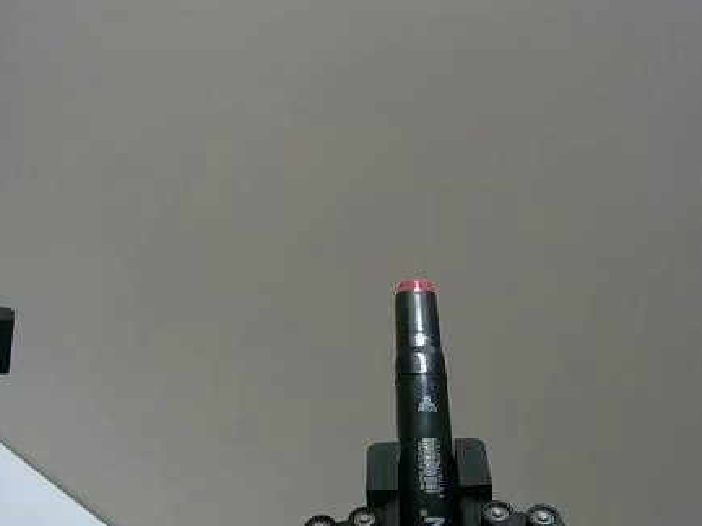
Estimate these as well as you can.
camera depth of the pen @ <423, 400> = 16 centimeters
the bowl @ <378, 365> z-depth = not found
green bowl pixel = no green bowl in this image
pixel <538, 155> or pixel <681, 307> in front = pixel <681, 307>
